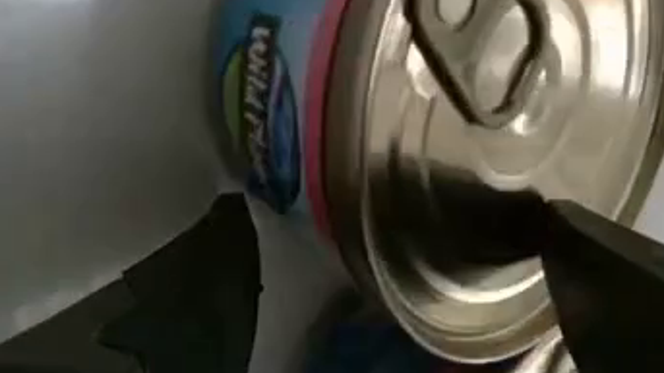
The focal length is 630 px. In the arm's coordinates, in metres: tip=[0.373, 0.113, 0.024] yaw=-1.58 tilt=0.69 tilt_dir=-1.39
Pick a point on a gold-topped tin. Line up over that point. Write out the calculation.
Gold-topped tin: pixel (494, 74)
Going straight down, the gripper lands at: (407, 222)
Gap right in the image ≈ -0.001 m
Gap up in the image ≈ 0.029 m
Image right, in the arm's axes = (cos(yaw), sin(yaw)) = (cos(-1.58), sin(-1.58)) = (-0.009, -1.000)
Image up, in the arm's axes = (-sin(yaw), cos(yaw)) = (1.000, -0.009)
Move = gap right × image right + gap up × image up = -0.001 × (-0.009, -1.000) + 0.029 × (1.000, -0.009) = (0.029, 0.001) m
Target = tip + move = (0.373, 0.113) + (0.029, 0.001) = (0.402, 0.114) m
Distance to move = √(0.029² + 0.001²) = 0.029 m
Lined up to begin with (within 0.02 m)? 0.029 ≥ 0.02, so no
